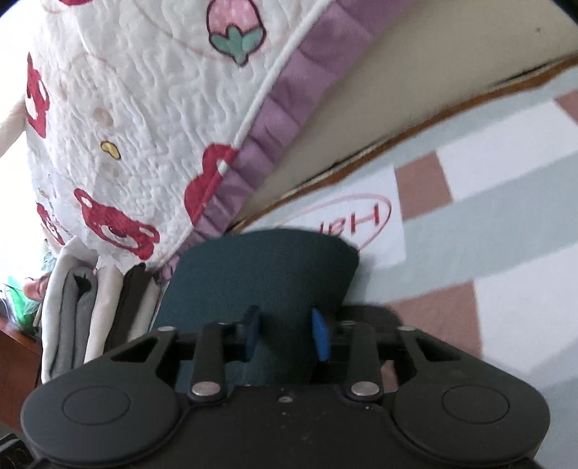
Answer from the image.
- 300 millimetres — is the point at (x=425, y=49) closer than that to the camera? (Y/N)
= Y
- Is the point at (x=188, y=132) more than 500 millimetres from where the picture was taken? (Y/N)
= N
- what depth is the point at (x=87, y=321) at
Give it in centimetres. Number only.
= 43.3
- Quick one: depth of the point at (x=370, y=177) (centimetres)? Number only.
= 24.9
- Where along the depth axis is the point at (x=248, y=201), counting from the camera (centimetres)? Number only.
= 38.0
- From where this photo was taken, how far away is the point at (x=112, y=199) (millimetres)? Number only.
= 445
